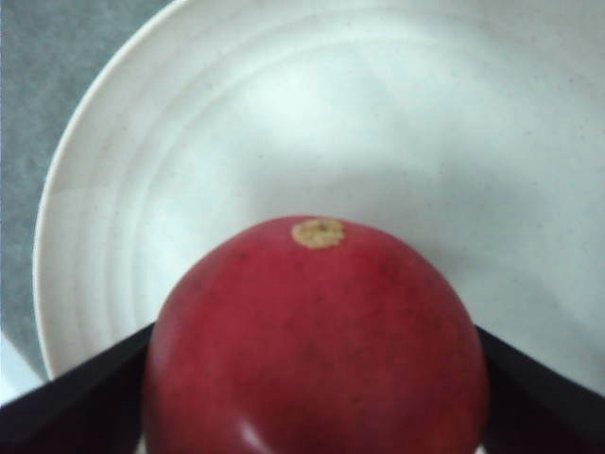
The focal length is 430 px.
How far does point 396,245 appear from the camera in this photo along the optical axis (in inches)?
3.55

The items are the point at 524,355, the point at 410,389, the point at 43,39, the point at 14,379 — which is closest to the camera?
the point at 410,389

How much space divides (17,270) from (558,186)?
187mm

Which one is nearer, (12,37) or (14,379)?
(12,37)

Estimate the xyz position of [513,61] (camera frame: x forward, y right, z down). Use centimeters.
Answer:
(11.5, 5.4, -4.4)

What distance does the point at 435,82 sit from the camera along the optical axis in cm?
12.0

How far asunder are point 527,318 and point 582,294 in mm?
16

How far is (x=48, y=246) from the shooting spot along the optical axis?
13.0 centimetres

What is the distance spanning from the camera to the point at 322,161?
0.13 meters

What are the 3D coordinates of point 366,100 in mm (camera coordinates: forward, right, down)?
(125, 16, -37)

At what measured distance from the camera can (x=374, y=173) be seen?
0.421 feet

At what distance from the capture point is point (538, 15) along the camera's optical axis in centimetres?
11.2

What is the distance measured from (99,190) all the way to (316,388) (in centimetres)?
9.6

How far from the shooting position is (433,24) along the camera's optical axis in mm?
117

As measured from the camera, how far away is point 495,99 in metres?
0.12

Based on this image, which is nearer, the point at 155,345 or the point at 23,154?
the point at 155,345

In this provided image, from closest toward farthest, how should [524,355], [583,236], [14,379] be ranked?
[524,355], [583,236], [14,379]

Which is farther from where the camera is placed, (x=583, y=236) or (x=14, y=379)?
(x=14, y=379)

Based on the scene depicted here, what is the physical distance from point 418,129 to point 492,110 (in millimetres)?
20

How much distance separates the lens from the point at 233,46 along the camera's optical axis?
120mm

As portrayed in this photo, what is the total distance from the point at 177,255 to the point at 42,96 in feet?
0.24

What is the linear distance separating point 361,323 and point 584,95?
0.298 ft

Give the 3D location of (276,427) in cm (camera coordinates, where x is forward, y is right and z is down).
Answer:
(6.6, -0.5, 3.1)
